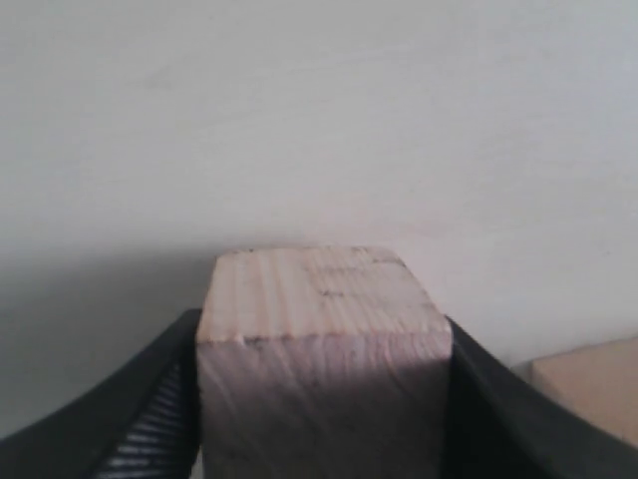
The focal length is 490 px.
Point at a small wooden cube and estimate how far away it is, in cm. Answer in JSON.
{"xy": [324, 344], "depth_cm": 8.9}
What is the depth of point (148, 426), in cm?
7.5
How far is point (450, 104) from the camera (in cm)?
15.3
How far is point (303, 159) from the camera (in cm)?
15.4
